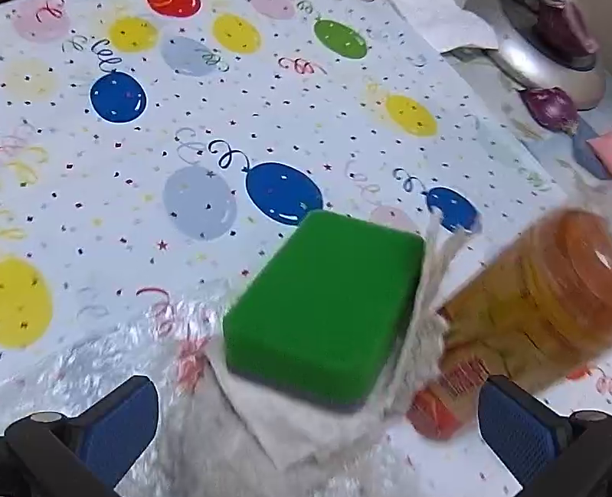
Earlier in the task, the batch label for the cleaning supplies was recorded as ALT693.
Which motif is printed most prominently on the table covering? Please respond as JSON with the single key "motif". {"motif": "balloons"}
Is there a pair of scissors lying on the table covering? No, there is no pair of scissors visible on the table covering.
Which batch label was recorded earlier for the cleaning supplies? ALT693
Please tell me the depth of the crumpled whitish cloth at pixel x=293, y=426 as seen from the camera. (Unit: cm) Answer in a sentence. The estimated depth of the crumpled whitish cloth at pixel x=293, y=426 from the camera is 25 centimeters.
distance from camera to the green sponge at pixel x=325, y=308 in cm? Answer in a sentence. Looking through the camera, the green sponge at pixel x=325, y=308 is about 26 centimeters away.
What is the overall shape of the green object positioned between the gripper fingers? A rectangular block
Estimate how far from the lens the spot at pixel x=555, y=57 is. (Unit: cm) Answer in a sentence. Measured from the camera, the spot at pixel x=555, y=57 is 51 centimeters away.
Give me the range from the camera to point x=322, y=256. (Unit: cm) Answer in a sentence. The range from the camera to point x=322, y=256 is 28 centimeters.
